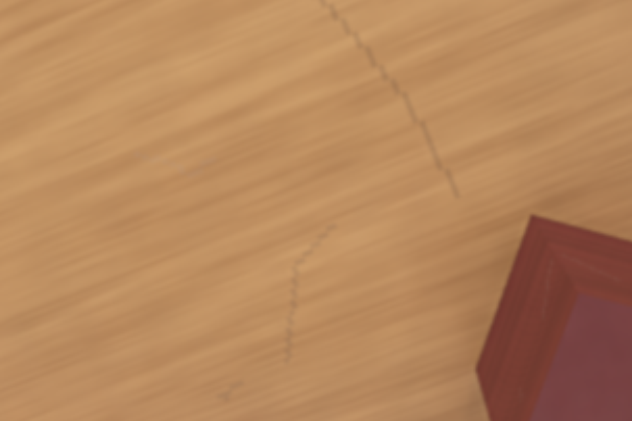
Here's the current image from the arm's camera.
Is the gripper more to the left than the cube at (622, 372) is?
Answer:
yes
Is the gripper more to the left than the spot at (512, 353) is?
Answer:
yes
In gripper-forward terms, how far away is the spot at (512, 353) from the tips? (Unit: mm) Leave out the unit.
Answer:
7
